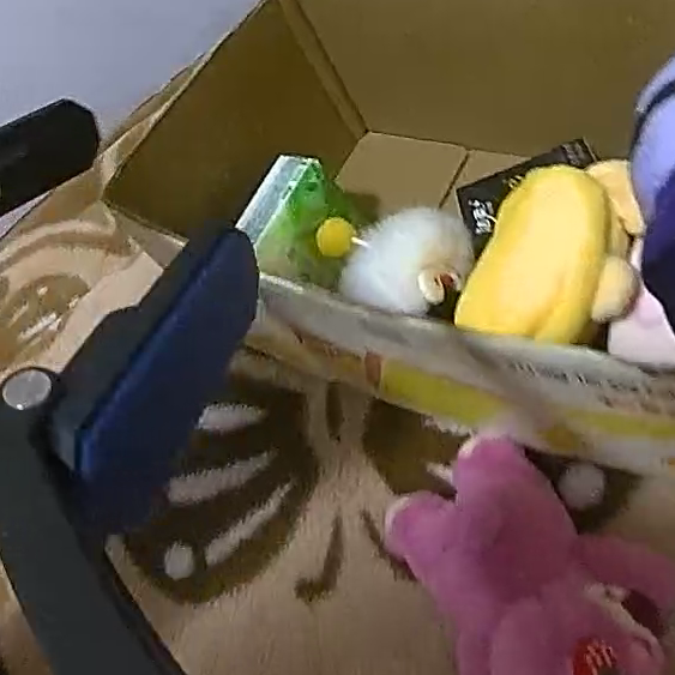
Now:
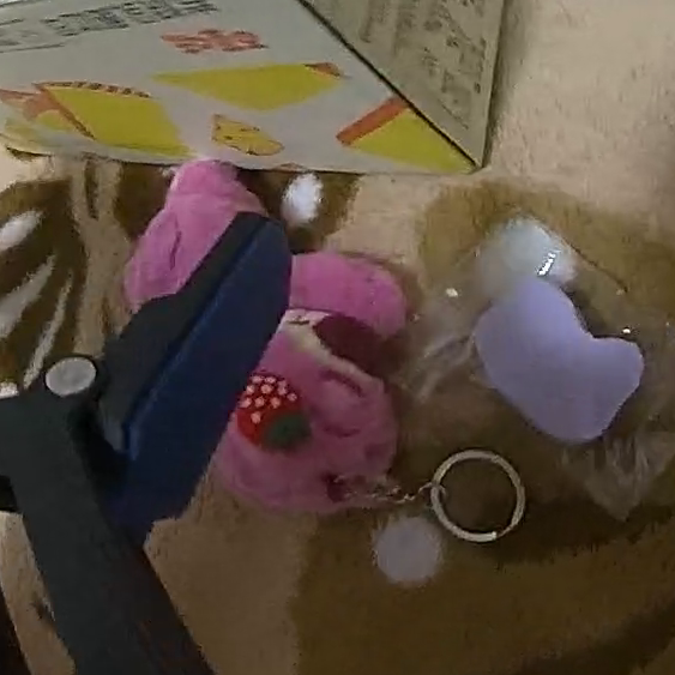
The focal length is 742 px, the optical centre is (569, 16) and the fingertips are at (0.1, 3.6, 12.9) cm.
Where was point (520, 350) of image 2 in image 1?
out of view
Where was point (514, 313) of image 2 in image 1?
out of view
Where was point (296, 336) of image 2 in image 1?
[612, 608]
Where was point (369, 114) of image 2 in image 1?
out of view
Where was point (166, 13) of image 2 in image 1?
[621, 389]
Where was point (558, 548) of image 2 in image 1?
out of view
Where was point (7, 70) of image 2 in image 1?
[358, 342]
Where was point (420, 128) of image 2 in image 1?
out of view
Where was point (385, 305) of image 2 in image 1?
[664, 585]
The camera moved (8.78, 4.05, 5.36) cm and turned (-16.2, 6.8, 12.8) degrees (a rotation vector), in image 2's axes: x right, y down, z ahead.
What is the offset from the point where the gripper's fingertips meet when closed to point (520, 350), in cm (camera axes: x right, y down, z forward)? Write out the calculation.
In image 1: out of view, so can't triangulate
Depth ≈ 16.3 cm
Right of the camera ≈ -1.2 cm
Down from the camera ≈ 7.9 cm
Offset = (right, down, depth) - fingertips = (-1.2, 7.9, 16.3) - (0.1, 3.6, 12.9) = (-1.3, 4.3, 3.4) cm
Between the fingers? no
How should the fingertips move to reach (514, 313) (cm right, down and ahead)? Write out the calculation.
In image 1: out of view, so can't triangulate
Depth ≈ 17.2 cm
Right of the camera ≈ -1.3 cm
Down from the camera ≈ 7.3 cm
Offset = (right, down, depth) - fingertips = (-1.3, 7.3, 17.2) - (0.1, 3.6, 12.9) = (-1.4, 3.7, 4.3) cm
Between the fingers? no
